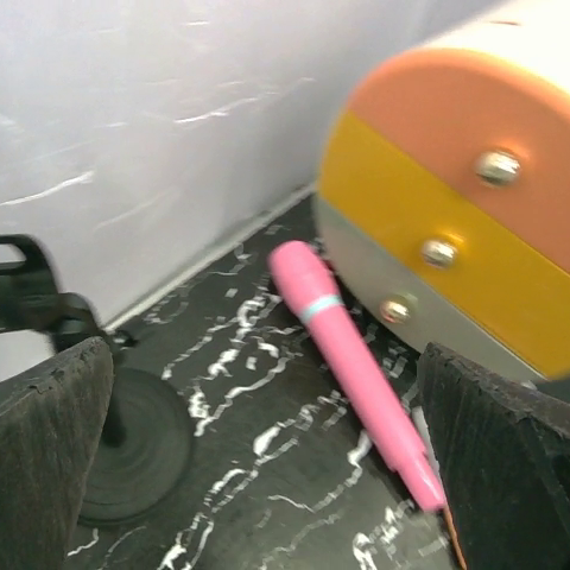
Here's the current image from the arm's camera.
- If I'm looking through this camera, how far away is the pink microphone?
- 42.5 centimetres
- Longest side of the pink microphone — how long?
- 23.8 centimetres
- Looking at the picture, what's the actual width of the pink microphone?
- 3.2 centimetres
